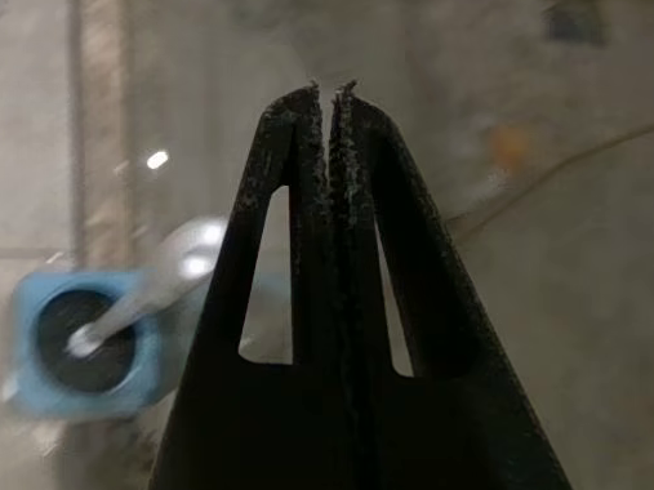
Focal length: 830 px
In this image, the depth of the spot at pixel (397, 7) is roughly 99 cm.
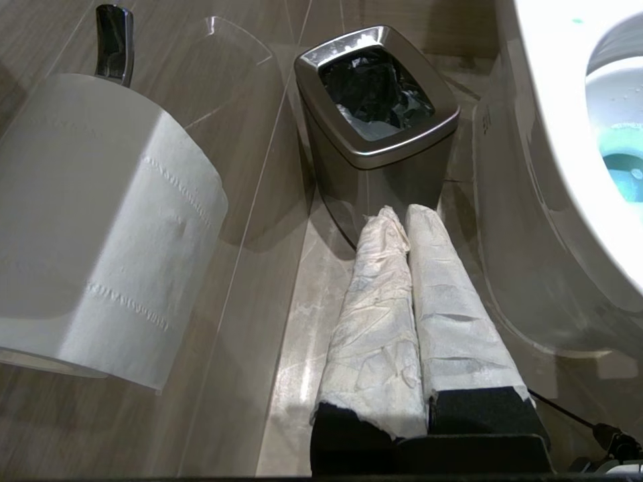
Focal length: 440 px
In this image, the depth of the spot at pixel (135, 310) is roughly 17 cm.
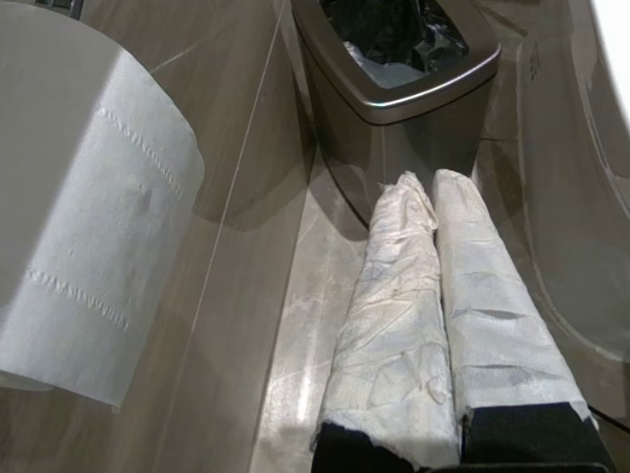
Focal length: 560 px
In this image, the depth of the spot at pixel (155, 446) is roughly 44 cm.
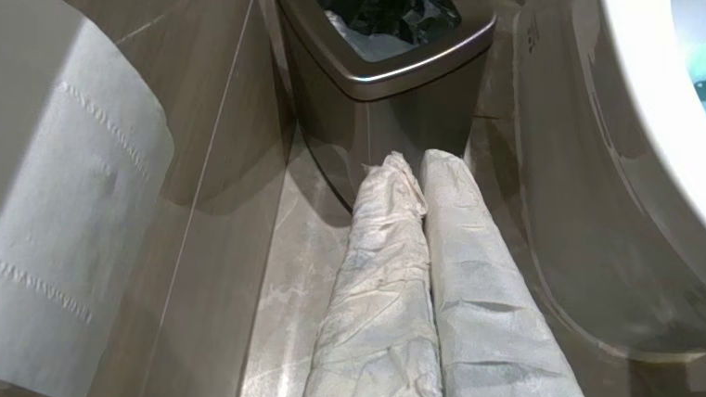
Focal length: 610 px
In this image, the depth of the bowl at (627, 53) is roughly 41 cm.
